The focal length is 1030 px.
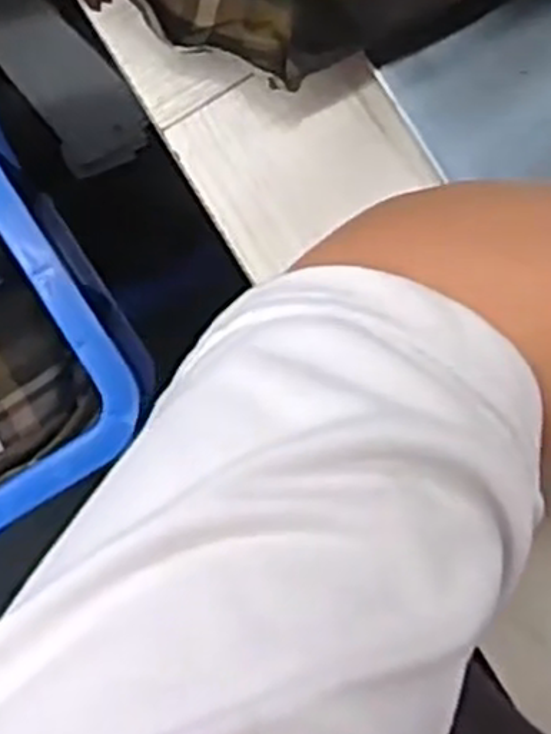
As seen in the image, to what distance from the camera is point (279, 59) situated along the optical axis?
0.322m

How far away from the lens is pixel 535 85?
13.38 inches

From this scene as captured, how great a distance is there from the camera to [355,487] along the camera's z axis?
0.204 meters

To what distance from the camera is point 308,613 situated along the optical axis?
0.619ft

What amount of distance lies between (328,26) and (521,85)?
0.217 ft

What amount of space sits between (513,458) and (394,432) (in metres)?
0.037

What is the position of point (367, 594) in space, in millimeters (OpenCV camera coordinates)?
(17, 42, 199)

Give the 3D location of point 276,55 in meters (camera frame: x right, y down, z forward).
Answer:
(0.000, -0.099, 0.323)

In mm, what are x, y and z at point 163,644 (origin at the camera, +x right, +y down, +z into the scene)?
(-20, 47, 180)

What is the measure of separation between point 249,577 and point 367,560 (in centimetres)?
2.5

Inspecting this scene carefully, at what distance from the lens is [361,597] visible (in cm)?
19.8

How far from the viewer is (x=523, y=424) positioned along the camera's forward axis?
0.238 metres

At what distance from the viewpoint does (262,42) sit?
33.0cm

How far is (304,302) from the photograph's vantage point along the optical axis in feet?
0.777

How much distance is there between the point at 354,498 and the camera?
0.203m

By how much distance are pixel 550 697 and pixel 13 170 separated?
49.6cm
